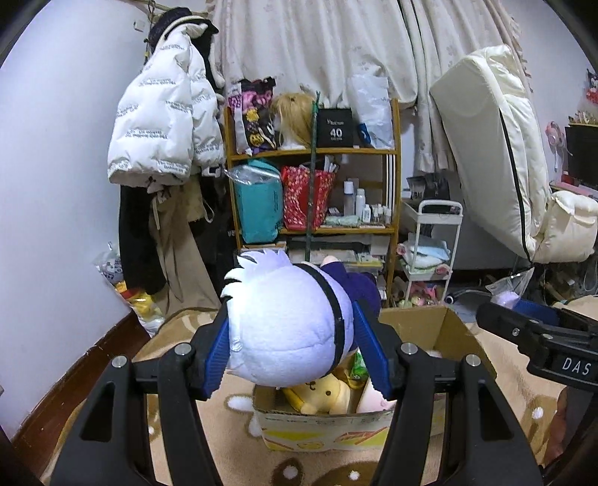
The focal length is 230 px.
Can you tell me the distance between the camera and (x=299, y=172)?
867mm

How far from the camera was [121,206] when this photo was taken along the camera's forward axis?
712mm

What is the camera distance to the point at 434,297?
3.538ft

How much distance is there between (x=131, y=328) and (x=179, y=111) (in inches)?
41.88

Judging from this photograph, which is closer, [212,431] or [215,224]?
[212,431]

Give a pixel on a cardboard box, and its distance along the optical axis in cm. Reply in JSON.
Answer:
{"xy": [321, 429], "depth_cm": 15.2}

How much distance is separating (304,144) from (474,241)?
3.762 feet

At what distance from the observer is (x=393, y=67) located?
77.0 cm

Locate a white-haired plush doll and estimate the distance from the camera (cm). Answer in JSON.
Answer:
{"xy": [287, 321], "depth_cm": 9.3}

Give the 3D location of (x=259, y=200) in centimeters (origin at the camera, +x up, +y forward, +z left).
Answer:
(16.5, 85.9, 13.9)

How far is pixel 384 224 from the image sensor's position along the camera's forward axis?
3.088 ft

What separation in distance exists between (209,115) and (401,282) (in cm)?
109.0

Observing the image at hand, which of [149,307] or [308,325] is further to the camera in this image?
[149,307]

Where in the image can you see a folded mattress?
(497,149)

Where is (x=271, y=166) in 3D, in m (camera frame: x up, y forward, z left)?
(0.303, 0.872, 0.097)

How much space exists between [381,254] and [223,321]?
1015 mm

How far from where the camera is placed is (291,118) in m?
0.834

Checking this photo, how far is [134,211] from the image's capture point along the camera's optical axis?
28.78 inches

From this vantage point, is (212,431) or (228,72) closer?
(212,431)

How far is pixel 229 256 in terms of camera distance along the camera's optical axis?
1076mm
